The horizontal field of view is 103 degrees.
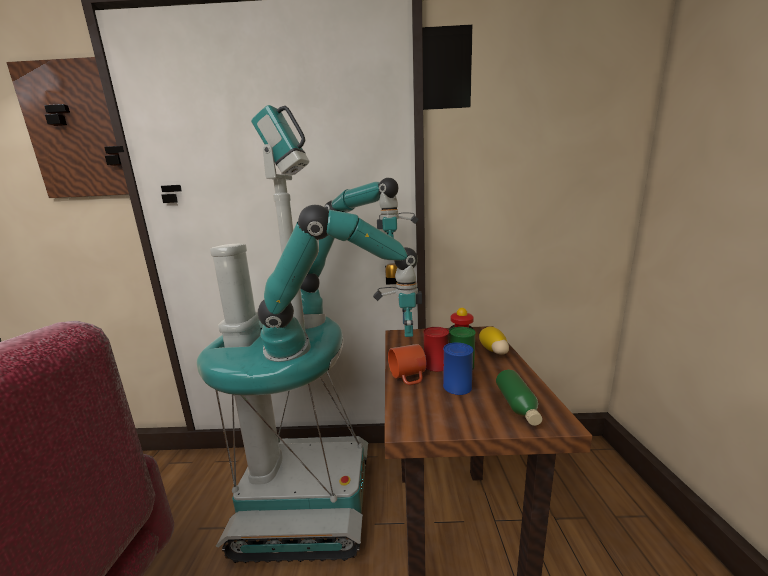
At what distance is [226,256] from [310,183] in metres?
0.568

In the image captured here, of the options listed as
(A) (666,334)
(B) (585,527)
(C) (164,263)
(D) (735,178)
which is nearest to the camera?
(D) (735,178)

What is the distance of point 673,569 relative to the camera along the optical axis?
3.652 ft

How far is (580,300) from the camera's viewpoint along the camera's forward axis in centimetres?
159.9

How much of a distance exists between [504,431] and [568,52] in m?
1.569

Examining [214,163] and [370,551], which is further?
[214,163]

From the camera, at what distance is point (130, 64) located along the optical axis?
4.301ft

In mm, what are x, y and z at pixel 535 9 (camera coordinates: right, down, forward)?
(637, -1171, 1275)

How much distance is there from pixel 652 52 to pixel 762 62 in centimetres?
43.9

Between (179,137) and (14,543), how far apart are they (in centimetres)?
144.3

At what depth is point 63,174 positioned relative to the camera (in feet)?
4.716

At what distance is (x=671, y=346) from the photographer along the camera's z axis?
4.426 ft

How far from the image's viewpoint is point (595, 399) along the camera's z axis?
68.89 inches

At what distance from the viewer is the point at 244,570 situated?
1.173m

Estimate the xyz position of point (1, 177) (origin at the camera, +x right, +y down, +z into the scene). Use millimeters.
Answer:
(-1844, -533, 1462)

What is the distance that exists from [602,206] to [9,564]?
2.175m

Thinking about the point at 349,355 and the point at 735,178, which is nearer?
the point at 735,178

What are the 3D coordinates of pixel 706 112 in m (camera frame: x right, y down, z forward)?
(1.237, -0.673, 1.163)

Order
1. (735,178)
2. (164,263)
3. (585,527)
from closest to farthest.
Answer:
(735,178), (585,527), (164,263)

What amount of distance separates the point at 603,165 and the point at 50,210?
105.98 inches

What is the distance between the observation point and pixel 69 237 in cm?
153.3

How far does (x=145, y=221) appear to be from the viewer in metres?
1.482

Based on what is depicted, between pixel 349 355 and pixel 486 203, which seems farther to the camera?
pixel 349 355
